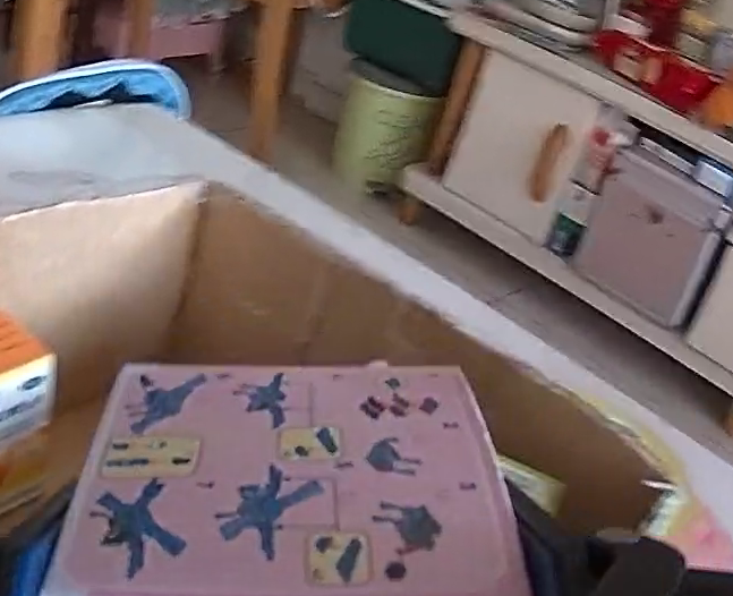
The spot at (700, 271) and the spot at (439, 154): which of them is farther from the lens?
spot at (439, 154)
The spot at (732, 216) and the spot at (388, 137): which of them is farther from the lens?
spot at (388, 137)
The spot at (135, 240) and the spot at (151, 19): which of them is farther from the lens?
spot at (151, 19)
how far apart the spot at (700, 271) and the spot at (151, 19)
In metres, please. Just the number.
1.2
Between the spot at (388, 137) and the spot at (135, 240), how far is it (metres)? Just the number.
1.4
